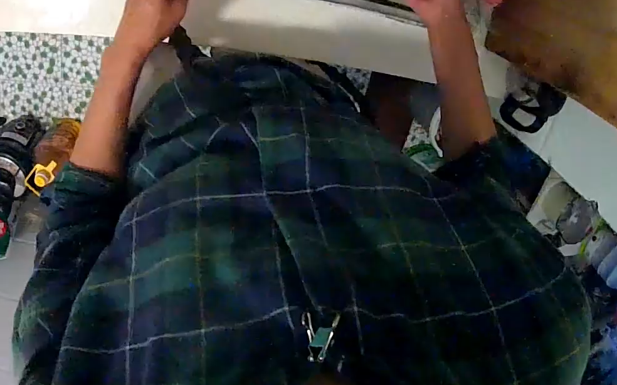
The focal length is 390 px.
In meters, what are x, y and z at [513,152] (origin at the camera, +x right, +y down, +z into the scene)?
(0.864, -0.128, 1.450)

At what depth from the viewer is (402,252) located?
9.28 inches

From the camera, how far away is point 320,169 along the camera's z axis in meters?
0.281

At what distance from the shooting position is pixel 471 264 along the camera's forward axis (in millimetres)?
236

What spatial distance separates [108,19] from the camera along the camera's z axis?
17.20 inches

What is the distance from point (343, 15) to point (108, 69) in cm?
38.9

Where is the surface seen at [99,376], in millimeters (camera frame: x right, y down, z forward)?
(-115, 116, 187)

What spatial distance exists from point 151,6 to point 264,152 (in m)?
0.198

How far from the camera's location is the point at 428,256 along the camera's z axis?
236 millimetres

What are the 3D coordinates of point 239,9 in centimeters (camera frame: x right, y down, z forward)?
(-9.5, -27.0, 51.7)

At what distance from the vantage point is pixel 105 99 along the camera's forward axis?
34.2cm

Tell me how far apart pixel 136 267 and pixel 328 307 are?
0.413 feet

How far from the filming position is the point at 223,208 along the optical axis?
260mm

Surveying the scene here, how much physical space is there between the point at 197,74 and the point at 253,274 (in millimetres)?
278

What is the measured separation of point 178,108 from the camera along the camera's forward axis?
38.9 cm

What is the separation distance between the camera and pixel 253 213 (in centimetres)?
25.6

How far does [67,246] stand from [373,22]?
0.550m
